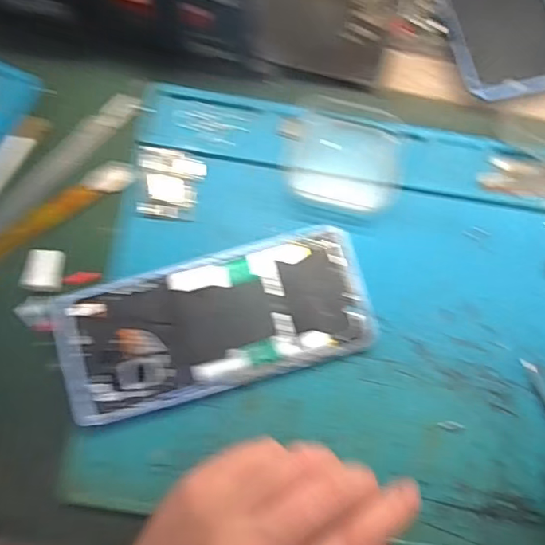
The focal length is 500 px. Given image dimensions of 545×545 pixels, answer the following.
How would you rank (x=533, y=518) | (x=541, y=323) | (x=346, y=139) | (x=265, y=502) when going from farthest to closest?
(x=346, y=139) → (x=541, y=323) → (x=533, y=518) → (x=265, y=502)

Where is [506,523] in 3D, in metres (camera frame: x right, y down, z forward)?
(0.128, 0.137, 0.249)

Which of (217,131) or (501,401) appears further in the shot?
(217,131)

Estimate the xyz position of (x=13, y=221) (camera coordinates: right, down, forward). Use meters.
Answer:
(-0.148, -0.027, 0.310)

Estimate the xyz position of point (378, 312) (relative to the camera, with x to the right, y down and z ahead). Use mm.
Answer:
(62, 24, 283)

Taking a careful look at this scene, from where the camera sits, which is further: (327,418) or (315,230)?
(315,230)

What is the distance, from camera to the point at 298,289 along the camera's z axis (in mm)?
286

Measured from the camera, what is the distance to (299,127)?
1.032 feet

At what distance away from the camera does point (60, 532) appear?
26.6 centimetres

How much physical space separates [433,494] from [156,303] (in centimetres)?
18.5

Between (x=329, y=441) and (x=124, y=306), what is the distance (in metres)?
0.135

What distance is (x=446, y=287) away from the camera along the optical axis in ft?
0.955

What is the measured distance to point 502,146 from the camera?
31.4cm

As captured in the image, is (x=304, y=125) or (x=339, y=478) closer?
(x=339, y=478)

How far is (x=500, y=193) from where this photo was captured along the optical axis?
0.303 meters

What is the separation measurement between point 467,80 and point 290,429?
23.3cm

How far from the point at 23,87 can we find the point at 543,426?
0.371 metres

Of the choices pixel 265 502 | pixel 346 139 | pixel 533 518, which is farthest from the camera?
pixel 346 139

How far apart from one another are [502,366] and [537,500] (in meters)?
0.076

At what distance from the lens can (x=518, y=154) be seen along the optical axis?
31.1 centimetres

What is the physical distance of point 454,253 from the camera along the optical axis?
11.59 inches

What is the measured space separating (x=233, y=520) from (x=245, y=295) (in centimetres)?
12.2

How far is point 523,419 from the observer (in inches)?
10.37
